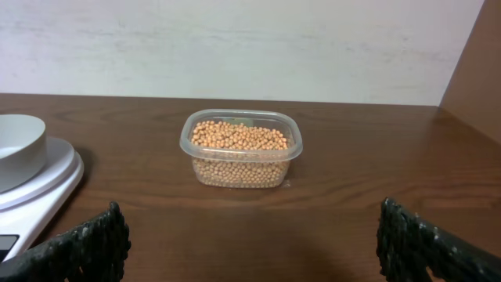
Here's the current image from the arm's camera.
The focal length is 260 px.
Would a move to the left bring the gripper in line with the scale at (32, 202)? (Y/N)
Y
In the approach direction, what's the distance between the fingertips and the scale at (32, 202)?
approximately 15.0 centimeters
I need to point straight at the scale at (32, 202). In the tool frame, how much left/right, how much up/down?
left by 23.9 centimeters and down by 10.7 centimeters
